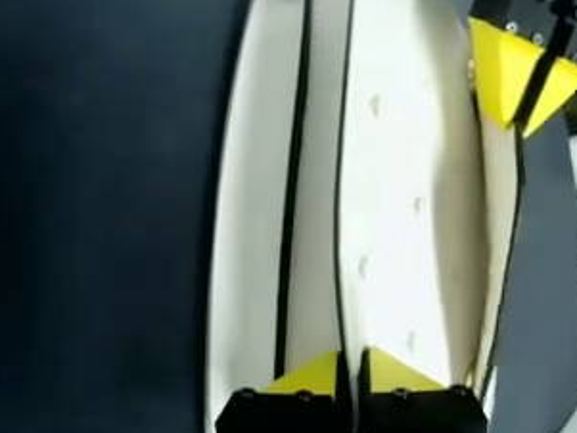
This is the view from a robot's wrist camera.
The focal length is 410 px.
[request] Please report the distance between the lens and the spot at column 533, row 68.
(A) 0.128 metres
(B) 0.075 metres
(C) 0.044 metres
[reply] A
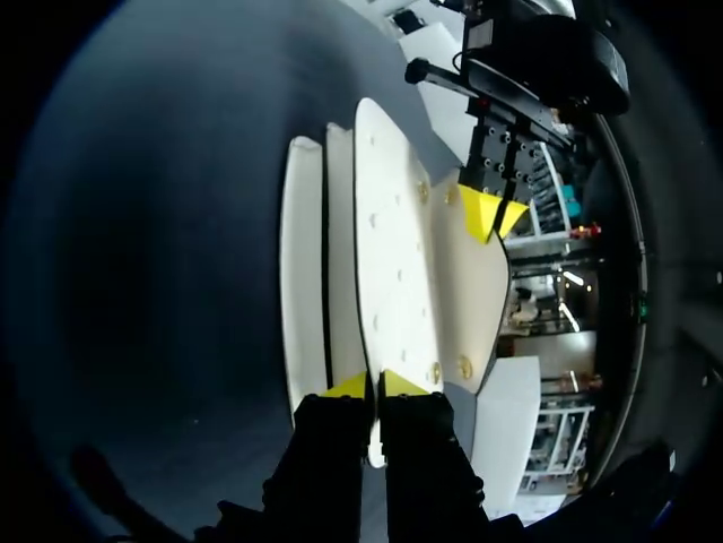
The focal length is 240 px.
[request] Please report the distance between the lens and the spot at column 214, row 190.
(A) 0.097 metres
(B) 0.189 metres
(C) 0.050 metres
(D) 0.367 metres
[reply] A
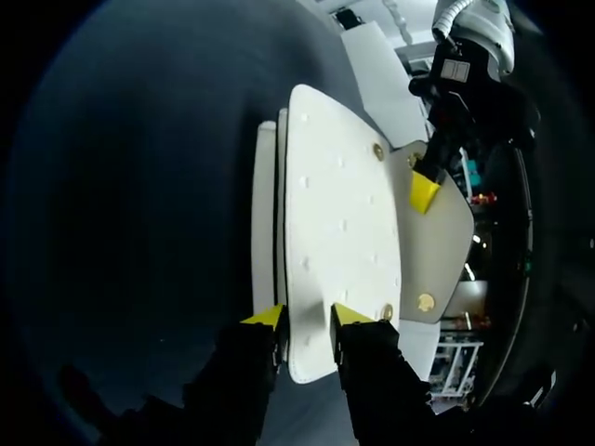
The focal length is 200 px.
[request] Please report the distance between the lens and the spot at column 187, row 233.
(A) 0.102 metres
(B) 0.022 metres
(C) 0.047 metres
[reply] A
